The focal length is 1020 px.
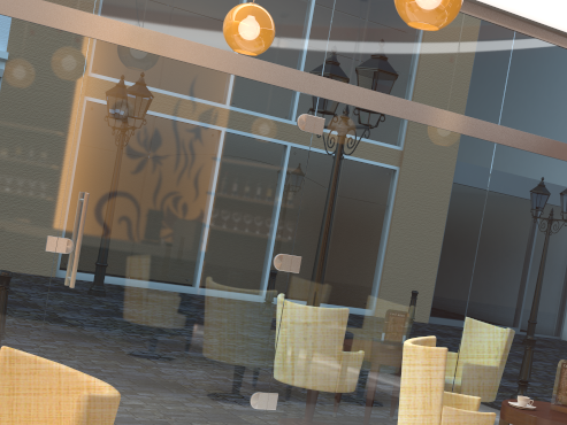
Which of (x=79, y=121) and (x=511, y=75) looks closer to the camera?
(x=79, y=121)

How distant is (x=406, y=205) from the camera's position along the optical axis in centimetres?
771

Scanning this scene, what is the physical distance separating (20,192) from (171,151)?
998 millimetres

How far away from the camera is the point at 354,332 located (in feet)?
24.8

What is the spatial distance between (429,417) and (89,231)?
2454mm

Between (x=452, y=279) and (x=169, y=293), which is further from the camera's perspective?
(x=452, y=279)

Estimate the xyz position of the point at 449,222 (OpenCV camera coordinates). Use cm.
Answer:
(129, 7, 790)

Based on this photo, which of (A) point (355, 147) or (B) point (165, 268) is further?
(A) point (355, 147)

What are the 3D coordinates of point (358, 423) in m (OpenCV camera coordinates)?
(0.56, 1.60, 7.64)

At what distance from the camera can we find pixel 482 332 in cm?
813

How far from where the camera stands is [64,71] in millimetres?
6504

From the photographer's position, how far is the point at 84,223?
6.55 metres

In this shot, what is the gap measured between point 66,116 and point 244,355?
6.60 ft

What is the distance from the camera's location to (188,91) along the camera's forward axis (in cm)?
687

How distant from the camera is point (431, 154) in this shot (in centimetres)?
778

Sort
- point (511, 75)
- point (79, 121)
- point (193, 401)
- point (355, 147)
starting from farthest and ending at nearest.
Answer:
point (511, 75) > point (355, 147) > point (193, 401) > point (79, 121)

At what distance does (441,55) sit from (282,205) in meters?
1.74

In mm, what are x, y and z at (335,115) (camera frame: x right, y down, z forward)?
(375, -694, 7376)

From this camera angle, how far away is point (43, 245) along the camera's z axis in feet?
21.3

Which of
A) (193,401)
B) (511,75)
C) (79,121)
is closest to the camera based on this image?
(79,121)

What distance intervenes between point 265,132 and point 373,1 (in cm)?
129

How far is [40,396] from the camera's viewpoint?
332 cm

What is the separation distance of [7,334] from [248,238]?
170 centimetres
